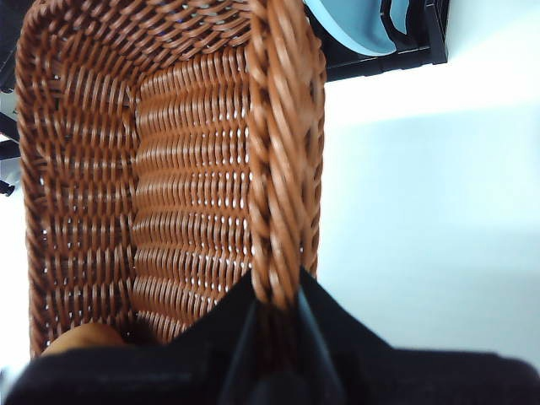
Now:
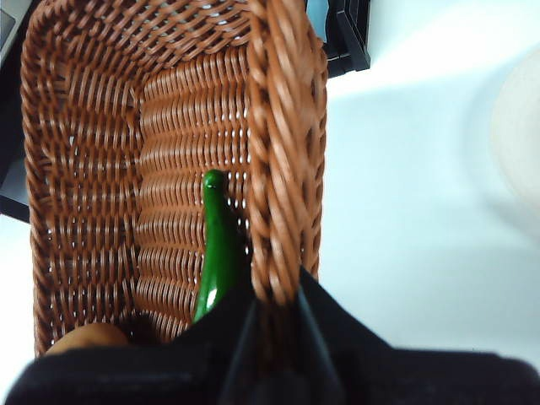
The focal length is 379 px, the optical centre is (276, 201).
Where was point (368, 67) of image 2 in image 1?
[446, 60]
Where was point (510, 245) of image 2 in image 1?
out of view
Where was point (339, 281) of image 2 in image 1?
[407, 261]
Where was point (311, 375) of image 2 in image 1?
on the gripper
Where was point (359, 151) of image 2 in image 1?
[432, 140]
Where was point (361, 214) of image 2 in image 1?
[433, 200]
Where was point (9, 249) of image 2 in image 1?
hidden
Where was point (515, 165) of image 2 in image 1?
out of view
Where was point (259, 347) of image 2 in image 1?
on the gripper
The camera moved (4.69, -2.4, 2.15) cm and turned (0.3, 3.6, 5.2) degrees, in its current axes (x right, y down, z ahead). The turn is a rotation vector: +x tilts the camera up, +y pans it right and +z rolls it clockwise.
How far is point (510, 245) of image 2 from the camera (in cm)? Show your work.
Same point in image 1: out of view, so can't triangulate
Depth by eye ≈ 28.3 cm
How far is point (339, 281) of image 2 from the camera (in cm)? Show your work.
Same point in image 1: (407, 261)
Lens distortion: small
Corrected for the turn = (407, 261) rotated by (-0.3, -3.6, -5.2) degrees = (386, 251)
Disparity in x = 386 - 339 = 47 px
Pixels from centre = 386 - 276 = 110 px
Depth = (focal length × move right - pixels from centre × move ahead) / disparity = (379 × 4.69 - 110 × 2.15) / 47 = (1777.51 - 236.5) / 47 = 1541.01 / 47 = 32.8 cm
